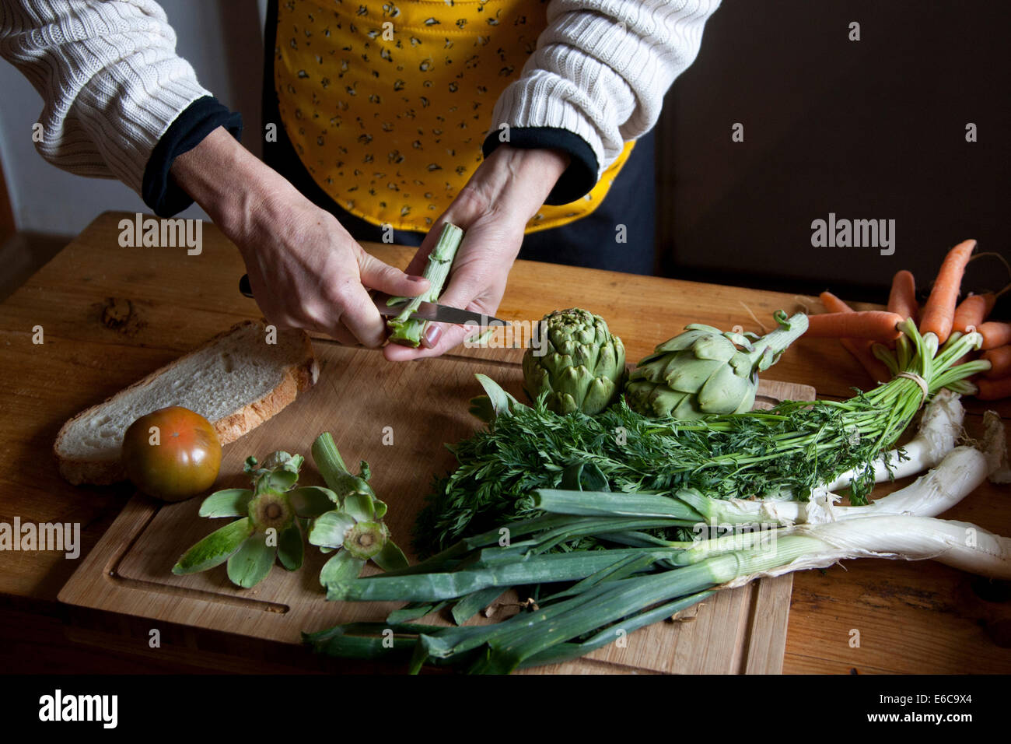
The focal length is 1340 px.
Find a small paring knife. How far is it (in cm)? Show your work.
Location: (418, 313)
Edges: (239, 285), (504, 323)
Apparent span = sqrt((504 - 239)^2 + (323 - 285)^2) = 268 px
True span: about 21.1 cm
Depth = focal length * true span / apparent span = 1340 * 21.1 / 268 = 105.5 cm
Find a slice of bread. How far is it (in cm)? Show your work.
Location: (198, 387)
Edges: (57, 454), (312, 345)
Apparent span = sqrt((312 - 57)^2 + (454 - 345)^2) = 277 px
True span: about 22.8 cm
Depth = focal length * true span / apparent span = 1340 * 22.8 / 277 = 110.3 cm
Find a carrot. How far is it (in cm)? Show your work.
Location: (946, 293)
Edges: (932, 332), (963, 240)
Apparent span = sqrt((963 - 932)^2 + (332 - 240)^2) = 97 px
True span: about 8.4 cm
Depth = focal length * true span / apparent span = 1340 * 8.4 / 97 = 116.0 cm
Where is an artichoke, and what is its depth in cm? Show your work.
Location: (708, 370)
Edges: (627, 400), (806, 329)
Apparent span = sqrt((806 - 627)^2 + (400 - 329)^2) = 193 px
True span: about 14.7 cm
Depth = focal length * true span / apparent span = 1340 * 14.7 / 193 = 102.1 cm
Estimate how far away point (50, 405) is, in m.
1.118
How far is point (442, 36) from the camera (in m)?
1.173
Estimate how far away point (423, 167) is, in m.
1.257
